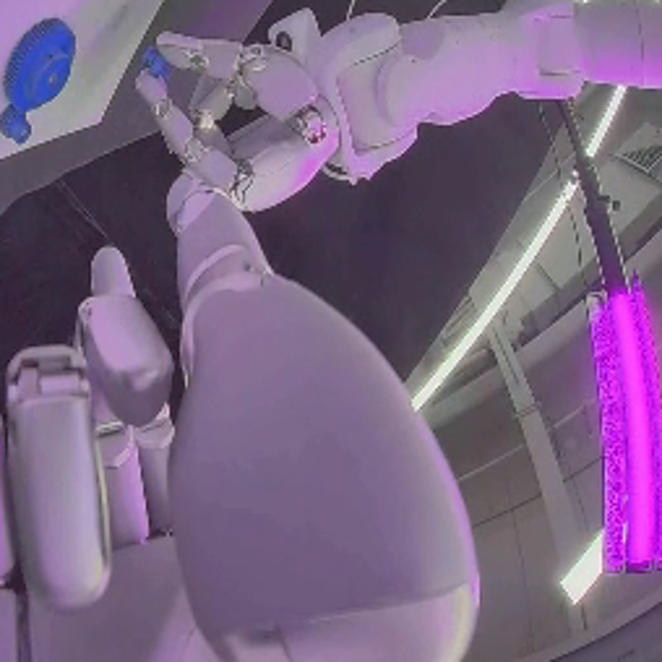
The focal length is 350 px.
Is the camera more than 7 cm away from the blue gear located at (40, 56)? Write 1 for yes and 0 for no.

1

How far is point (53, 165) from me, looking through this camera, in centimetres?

28.9 cm

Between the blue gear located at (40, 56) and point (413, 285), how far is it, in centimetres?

117.1 cm

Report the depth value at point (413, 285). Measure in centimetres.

122.3 cm

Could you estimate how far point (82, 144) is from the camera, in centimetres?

32.5 cm

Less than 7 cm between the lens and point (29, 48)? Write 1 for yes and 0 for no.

0

